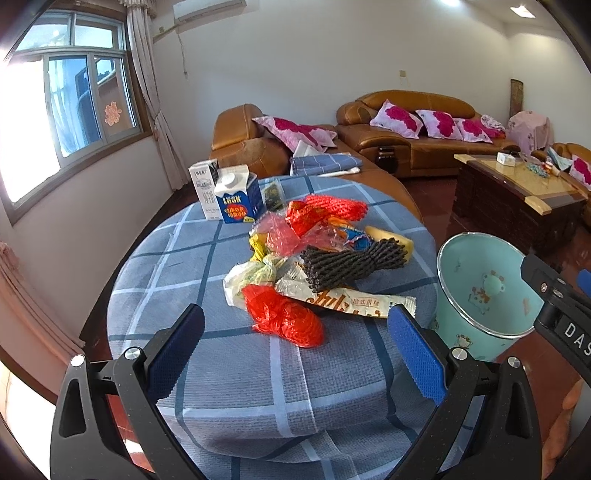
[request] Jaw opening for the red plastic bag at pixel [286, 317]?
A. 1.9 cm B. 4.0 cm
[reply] B. 4.0 cm
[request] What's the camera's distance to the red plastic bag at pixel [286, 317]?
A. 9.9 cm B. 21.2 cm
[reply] B. 21.2 cm
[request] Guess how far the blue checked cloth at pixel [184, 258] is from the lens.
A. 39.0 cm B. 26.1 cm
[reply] A. 39.0 cm
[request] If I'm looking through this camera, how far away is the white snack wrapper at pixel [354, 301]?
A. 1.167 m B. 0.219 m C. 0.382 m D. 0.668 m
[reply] B. 0.219 m
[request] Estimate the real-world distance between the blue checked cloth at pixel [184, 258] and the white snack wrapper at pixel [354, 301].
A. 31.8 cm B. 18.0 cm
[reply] A. 31.8 cm
